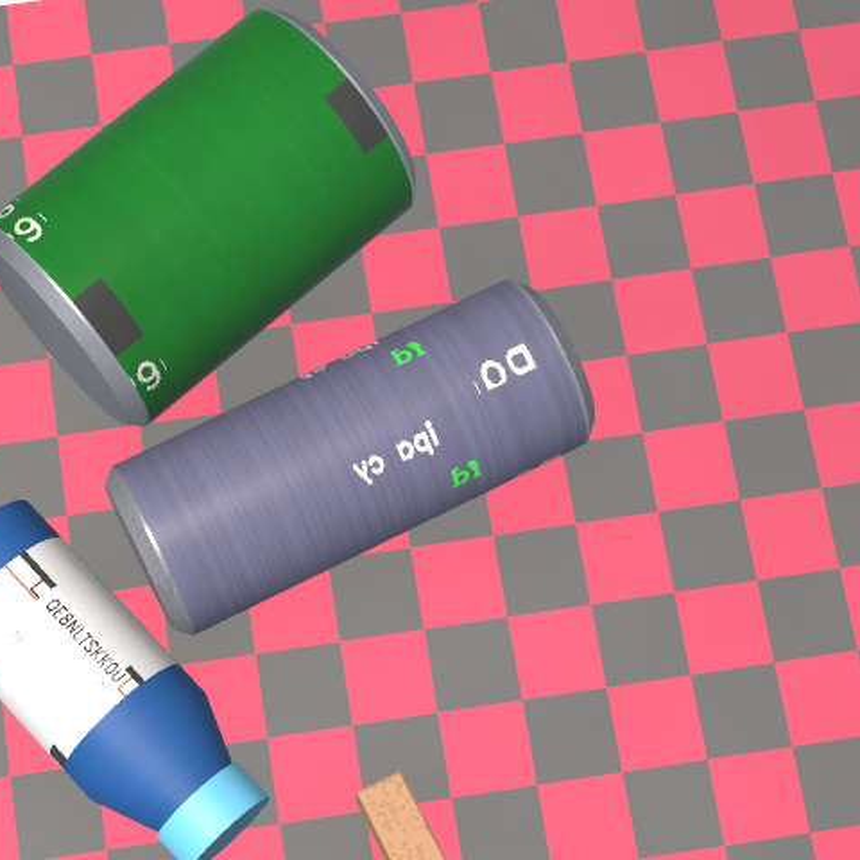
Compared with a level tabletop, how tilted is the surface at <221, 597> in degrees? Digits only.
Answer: 64
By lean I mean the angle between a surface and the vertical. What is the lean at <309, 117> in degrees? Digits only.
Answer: 74
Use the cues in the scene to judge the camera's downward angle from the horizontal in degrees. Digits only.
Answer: 73
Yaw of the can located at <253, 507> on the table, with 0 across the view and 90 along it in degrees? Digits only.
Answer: 27
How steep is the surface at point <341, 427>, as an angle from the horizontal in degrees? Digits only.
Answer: 3
